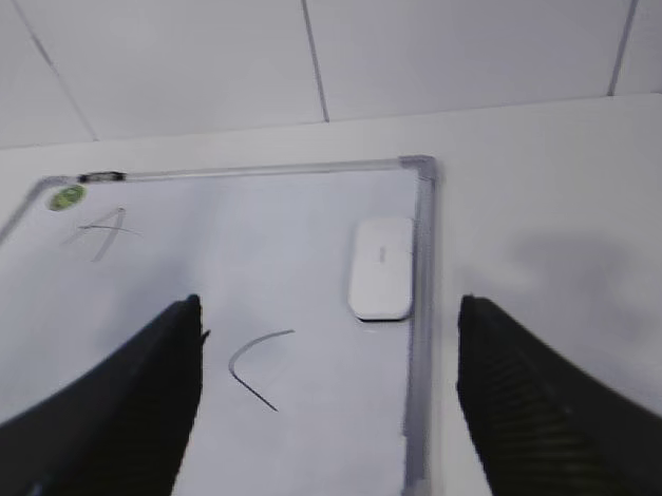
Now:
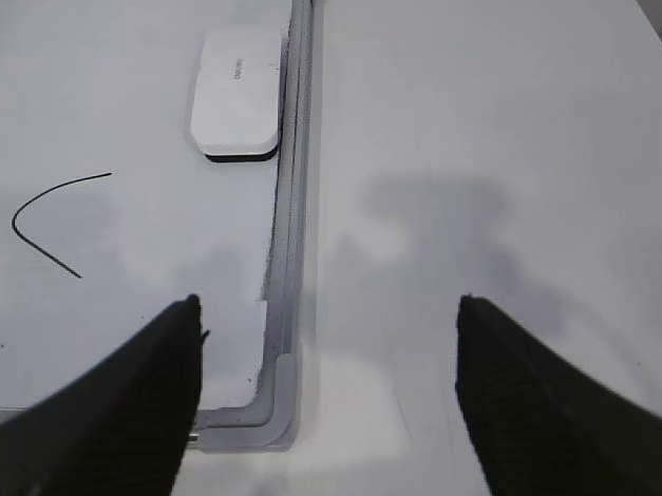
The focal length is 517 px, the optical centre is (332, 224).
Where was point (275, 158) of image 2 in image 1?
[408, 320]
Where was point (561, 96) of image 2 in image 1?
[644, 268]
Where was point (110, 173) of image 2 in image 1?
[293, 330]
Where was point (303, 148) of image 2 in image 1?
[429, 311]
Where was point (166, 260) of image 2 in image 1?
[333, 400]
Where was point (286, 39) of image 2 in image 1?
[415, 222]
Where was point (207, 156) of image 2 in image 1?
[359, 319]
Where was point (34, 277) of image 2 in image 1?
[247, 408]
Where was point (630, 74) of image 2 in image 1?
out of view
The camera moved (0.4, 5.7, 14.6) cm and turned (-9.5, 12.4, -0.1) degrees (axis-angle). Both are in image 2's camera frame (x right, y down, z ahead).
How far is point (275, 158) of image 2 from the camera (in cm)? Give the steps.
In image 1: (408, 320)
Lens distortion: small
With the camera's turn undone = (408, 320) rotated by (9.5, -12.4, 0.1) degrees = (295, 232)
Parallax in y = 232 - 158 = 74 px
Pixels from centre = 232 - 224 = 8 px
Depth = (focal length * move down - pixels from centre * move ahead) / parallax = (517 * 5.7 - 8 * 14.6) / 74 = (2946.9 - 116.8) / 74 = 2830.1 / 74 = 38.2 cm
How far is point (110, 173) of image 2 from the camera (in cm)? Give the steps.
In image 1: (293, 330)
Lens distortion: small
With the camera's turn undone = (293, 330) rotated by (9.5, -12.4, 0.1) degrees = (178, 245)
Parallax in y = 245 - 173 = 72 px
Pixels from centre = 245 - 224 = 21 px
Depth = (focal length * move down - pixels from centre * move ahead) / parallax = (517 * 5.7 - 21 * 14.6) / 72 = (2946.9 - 306.6) / 72 = 2640.3 / 72 = 36.7 cm
